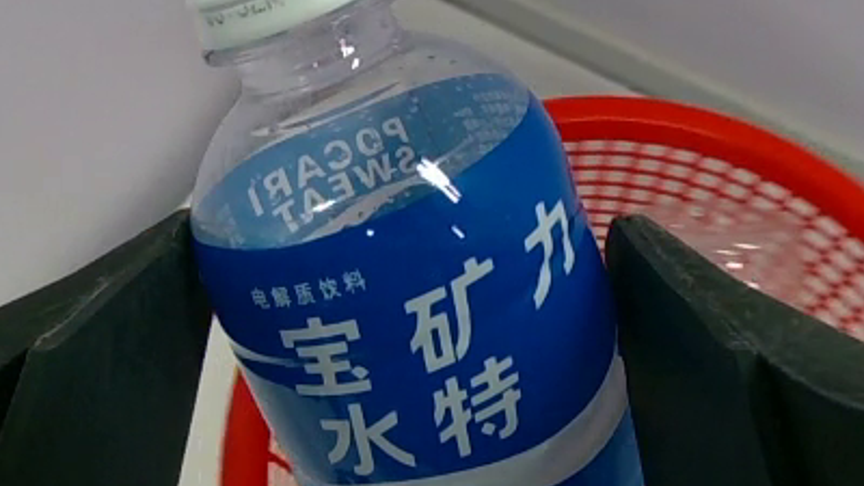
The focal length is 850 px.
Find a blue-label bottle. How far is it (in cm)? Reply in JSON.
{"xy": [409, 363], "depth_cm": 10.8}
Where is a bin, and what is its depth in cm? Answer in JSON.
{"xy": [787, 195], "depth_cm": 31.3}
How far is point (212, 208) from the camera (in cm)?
11.8
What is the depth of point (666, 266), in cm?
11.5
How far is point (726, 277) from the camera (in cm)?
10.9
